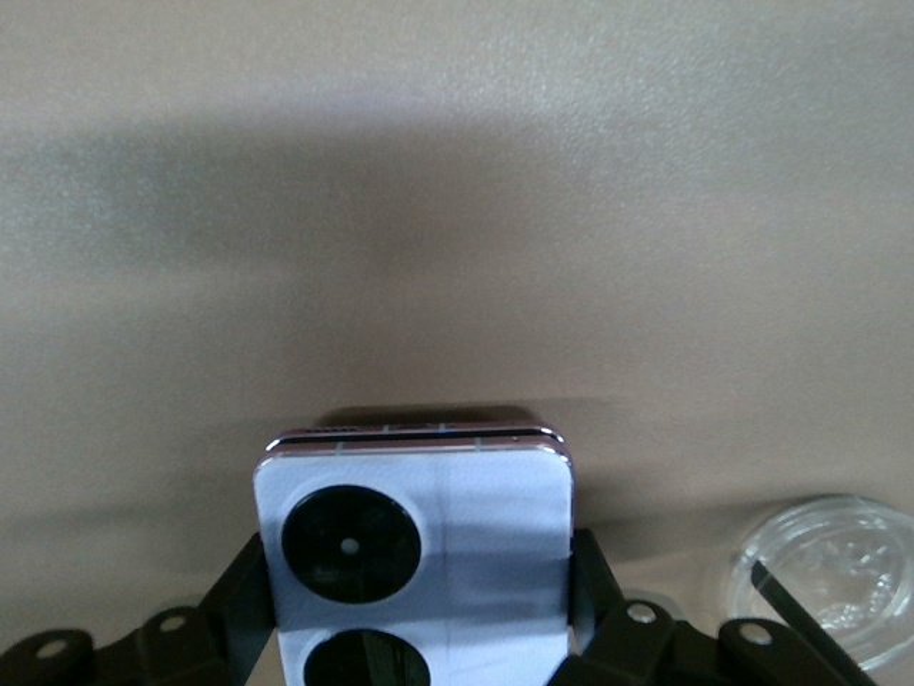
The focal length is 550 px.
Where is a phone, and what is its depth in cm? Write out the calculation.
Pixel: (417, 539)
Opposite edges: (266, 554), (569, 554)
Size in the image = 569 - 266 = 303 px
True size ~ 7.1 cm
Distance from the camera = focal length * true size / size in the image = 550 * 7.1 / 303 = 12.9 cm
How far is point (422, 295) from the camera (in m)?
0.13
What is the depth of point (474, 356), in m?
0.14
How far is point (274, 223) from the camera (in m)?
0.13
